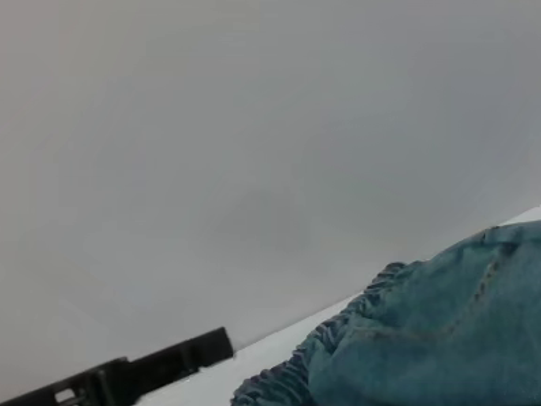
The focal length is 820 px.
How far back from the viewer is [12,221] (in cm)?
66.3

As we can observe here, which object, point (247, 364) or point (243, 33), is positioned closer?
point (243, 33)

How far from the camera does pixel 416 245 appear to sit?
0.534 m

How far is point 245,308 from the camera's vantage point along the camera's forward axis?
26.02 inches

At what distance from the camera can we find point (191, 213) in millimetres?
583

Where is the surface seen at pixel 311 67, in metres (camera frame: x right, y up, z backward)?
(0.022, 0.073, -0.447)

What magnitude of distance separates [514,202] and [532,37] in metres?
0.117

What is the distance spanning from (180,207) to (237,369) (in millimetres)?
184

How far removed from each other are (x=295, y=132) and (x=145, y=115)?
97 millimetres

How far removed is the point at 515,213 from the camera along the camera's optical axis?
0.482m

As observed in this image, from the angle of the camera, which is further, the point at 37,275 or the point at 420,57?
the point at 37,275

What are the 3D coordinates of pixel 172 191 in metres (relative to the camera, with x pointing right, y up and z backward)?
(-0.067, 0.008, -0.570)

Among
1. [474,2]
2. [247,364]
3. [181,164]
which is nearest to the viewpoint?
[474,2]

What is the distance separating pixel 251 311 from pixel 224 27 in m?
0.281

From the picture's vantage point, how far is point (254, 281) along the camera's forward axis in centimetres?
62.7

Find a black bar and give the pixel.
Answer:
[211,348]

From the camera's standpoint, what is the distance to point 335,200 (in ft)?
1.718

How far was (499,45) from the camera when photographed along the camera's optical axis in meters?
0.400
